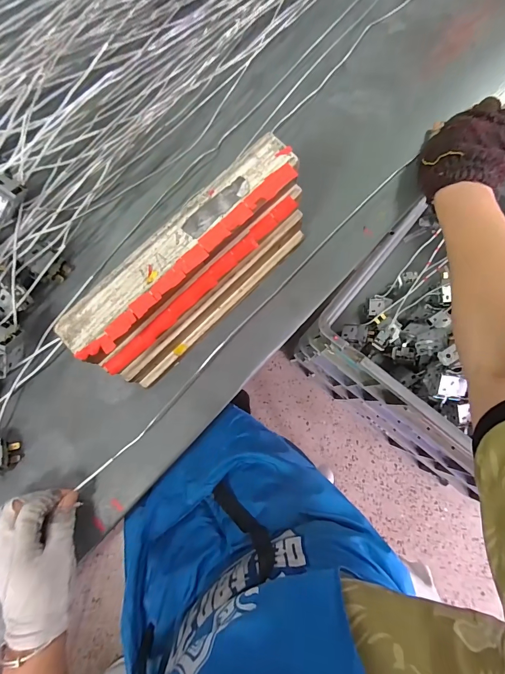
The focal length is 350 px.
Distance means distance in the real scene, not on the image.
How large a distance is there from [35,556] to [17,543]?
0.020 m

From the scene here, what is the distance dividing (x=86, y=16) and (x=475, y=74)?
1.582ft

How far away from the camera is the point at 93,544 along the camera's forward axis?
370 millimetres

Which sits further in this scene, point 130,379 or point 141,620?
point 141,620

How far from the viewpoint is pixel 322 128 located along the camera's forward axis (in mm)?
449

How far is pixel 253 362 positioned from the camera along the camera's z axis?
1.326 ft

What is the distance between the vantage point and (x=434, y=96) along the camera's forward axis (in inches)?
17.74

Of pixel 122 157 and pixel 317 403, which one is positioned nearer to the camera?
pixel 122 157

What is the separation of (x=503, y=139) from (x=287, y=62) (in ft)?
0.910

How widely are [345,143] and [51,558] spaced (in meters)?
0.555

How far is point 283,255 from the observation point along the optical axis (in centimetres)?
40.6

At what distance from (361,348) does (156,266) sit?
1.490ft

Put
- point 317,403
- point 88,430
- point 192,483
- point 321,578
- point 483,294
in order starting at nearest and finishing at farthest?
1. point 321,578
2. point 483,294
3. point 88,430
4. point 192,483
5. point 317,403

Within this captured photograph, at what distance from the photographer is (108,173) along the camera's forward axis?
40.8cm

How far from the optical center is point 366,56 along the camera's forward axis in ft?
1.502

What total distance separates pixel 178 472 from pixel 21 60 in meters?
0.584

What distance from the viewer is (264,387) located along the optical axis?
1.105 meters

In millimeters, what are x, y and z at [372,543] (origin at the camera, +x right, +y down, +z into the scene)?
(153, 263, 445)

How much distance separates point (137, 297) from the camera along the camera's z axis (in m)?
0.290

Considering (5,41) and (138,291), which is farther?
(5,41)

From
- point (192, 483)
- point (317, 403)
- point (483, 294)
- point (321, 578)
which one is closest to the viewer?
point (321, 578)

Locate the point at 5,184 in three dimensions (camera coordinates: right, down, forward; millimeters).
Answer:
(-235, -145, 333)

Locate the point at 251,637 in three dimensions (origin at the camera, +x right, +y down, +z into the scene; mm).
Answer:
(-1, 219, 255)
